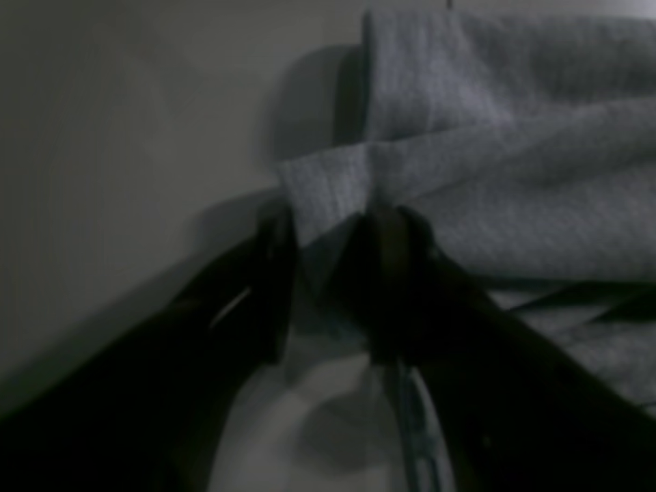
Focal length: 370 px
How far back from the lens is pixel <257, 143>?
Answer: 11.8cm
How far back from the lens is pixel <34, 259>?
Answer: 11.7cm
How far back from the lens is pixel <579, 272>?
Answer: 11.1cm
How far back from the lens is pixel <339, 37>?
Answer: 11.7cm
